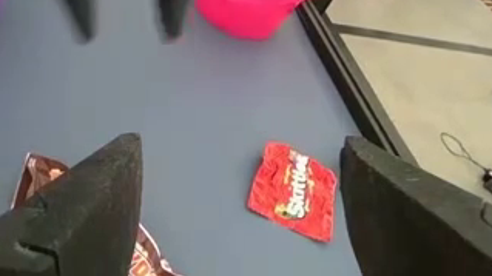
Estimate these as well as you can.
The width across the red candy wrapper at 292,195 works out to 7 cm.
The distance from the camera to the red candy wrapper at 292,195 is 42 cm.
